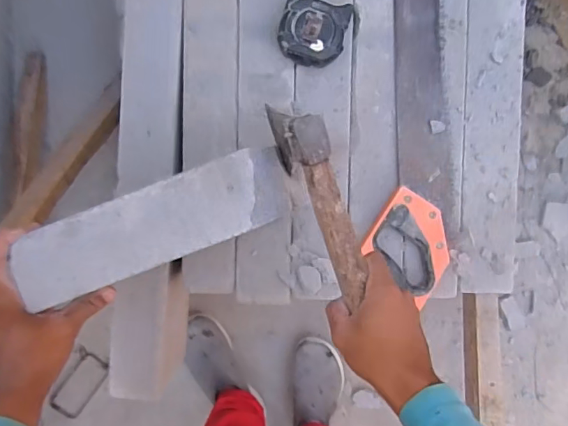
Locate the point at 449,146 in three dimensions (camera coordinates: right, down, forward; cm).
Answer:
(21.3, -8.6, 63.7)

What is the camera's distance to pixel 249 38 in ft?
2.079

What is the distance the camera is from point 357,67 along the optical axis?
0.640m

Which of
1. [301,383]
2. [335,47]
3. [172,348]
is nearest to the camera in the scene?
[335,47]

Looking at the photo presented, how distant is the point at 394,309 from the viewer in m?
0.433

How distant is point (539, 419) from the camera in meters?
1.042

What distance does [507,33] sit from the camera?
638 millimetres

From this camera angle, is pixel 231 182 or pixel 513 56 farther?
pixel 513 56

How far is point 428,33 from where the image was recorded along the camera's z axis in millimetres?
634

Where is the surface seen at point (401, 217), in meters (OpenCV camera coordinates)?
(0.151, 0.006, 0.629)

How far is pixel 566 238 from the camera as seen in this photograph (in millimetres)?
1029

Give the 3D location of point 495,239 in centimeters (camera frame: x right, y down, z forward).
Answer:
(27.7, 3.6, 64.5)

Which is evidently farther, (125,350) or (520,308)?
(520,308)

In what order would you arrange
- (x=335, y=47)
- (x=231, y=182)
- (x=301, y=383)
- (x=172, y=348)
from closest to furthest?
(x=231, y=182)
(x=335, y=47)
(x=172, y=348)
(x=301, y=383)

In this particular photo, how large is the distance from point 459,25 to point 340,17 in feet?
0.529

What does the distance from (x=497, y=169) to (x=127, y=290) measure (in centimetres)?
51.9

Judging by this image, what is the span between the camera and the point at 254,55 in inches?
25.01

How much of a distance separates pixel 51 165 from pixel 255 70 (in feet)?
1.209

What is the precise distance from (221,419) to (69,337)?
20.39 inches

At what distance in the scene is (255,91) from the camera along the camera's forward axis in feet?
2.090

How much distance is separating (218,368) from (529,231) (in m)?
0.716

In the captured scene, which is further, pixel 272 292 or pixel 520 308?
pixel 520 308

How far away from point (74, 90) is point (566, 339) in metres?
1.179
